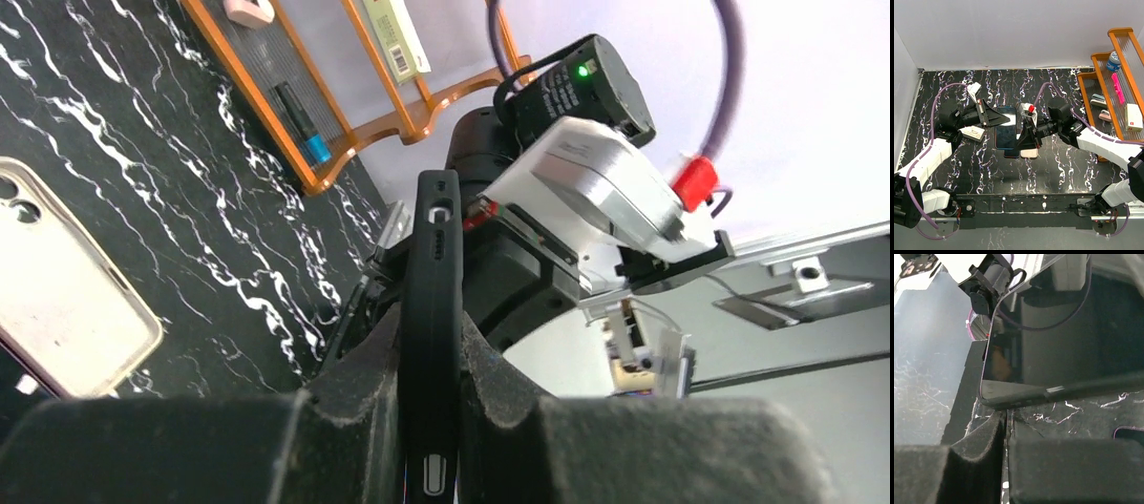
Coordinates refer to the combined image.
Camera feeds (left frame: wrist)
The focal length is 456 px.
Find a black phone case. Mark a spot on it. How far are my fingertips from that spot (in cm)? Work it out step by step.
Where the fingertips would meet: at (429, 310), depth ≈ 14.9 cm
Black phone case: at (431, 242), depth ≈ 10.5 cm
Forward = object depth - fingertip depth = 10.5 - 14.9 = -4.4 cm
Right of the fingertips ≈ 0.1 cm
Down from the fingertips ≈ -2.1 cm
Distance = sqrt(forward^2 + right^2 + down^2) = sqrt((-4.4)^2 + 0.1^2 + (-2.1)^2) = 4.9 cm
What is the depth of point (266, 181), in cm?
51.7
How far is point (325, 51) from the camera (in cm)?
69.2
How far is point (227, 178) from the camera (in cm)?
45.9
